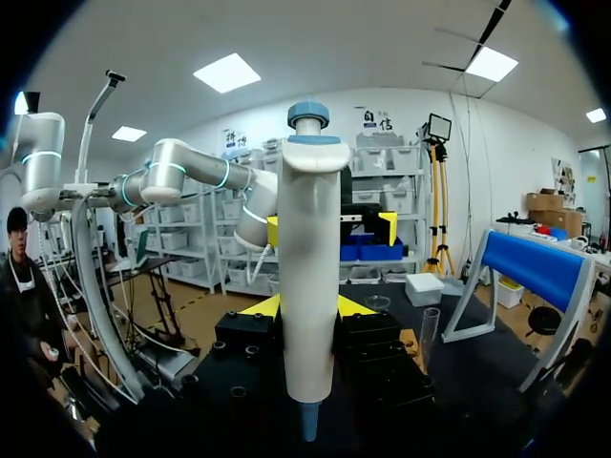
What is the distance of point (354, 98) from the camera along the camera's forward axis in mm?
2234

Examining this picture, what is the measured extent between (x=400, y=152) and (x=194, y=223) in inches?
99.32

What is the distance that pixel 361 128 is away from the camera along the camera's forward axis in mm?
2258

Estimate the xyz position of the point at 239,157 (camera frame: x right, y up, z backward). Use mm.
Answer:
(-811, 746, -2133)

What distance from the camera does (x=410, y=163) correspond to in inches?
66.60

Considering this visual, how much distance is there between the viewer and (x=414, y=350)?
0.837 ft

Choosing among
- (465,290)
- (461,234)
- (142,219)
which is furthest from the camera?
(142,219)

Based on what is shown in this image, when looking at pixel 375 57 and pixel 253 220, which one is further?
pixel 375 57

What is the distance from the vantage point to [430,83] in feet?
5.921

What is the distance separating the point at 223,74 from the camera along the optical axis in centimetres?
164.2

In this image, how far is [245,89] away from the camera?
2100mm

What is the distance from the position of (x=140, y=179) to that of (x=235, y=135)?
259.0 cm

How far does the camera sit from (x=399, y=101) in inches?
82.50

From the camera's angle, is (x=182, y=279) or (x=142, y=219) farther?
(x=142, y=219)

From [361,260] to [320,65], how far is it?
2138 mm

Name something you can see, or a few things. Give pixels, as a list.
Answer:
- white pipette (307,266)
- clear test tube (430,338)

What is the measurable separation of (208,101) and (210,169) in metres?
2.488

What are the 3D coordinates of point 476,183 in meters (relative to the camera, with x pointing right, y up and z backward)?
(2.217, 0.520, -1.952)
